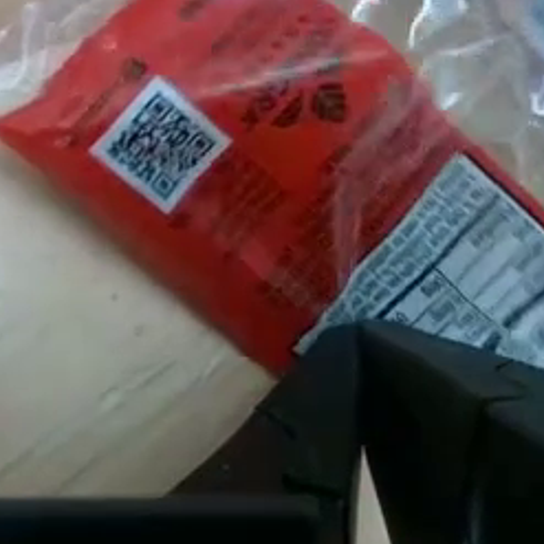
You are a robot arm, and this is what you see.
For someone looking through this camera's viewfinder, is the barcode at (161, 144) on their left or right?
Left.

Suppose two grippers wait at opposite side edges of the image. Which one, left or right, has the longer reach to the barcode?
Right.

